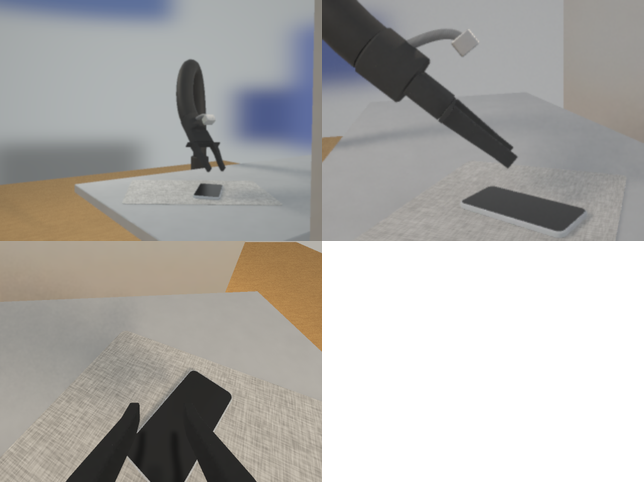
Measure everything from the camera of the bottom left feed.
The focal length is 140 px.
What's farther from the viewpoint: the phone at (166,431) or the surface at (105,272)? the surface at (105,272)
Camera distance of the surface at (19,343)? 27.6cm
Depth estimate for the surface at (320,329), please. 173.6cm
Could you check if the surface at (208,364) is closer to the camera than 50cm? yes
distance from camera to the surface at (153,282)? 53.9cm
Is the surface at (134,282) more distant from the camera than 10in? yes
